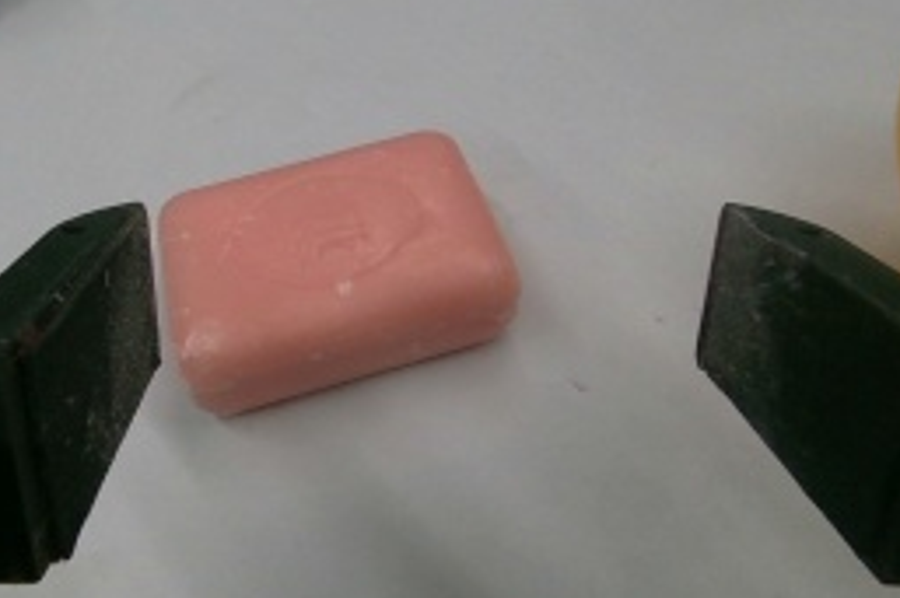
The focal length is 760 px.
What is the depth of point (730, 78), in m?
0.234
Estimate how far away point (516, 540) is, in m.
0.153
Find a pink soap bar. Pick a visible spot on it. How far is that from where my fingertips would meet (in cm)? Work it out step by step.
Where the fingertips would meet: at (426, 267), depth ≈ 11.2 cm
Pink soap bar: at (334, 267), depth ≈ 16.6 cm
Forward = object depth - fingertip depth = 16.6 - 11.2 = 5.4 cm
Right of the fingertips ≈ -1.6 cm
Down from the fingertips ≈ 0.3 cm
Distance = √(forward² + right² + down²) = √(5.4² + (-1.6)² + 0.3²) = 5.6 cm
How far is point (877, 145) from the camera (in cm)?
21.1
